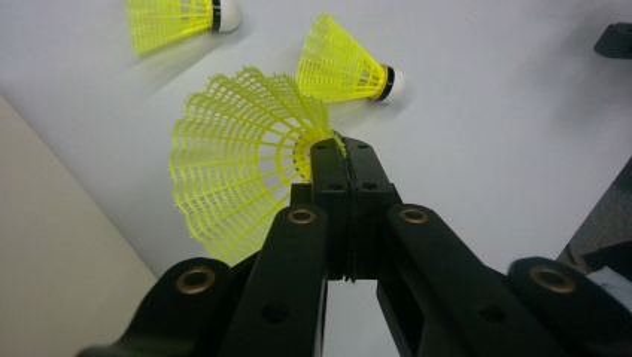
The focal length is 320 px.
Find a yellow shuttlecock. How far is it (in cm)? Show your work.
Location: (163, 20)
Edge pixels: (130, 26), (236, 26)
Size in pixels = 236 − 130 = 106 px
True size ≈ 7.3 cm
Distance = focal length × true size / size in pixels = 320 × 7.3 / 106 = 22.0 cm
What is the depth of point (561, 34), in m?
0.292
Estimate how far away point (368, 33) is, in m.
0.273
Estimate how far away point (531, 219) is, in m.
0.245
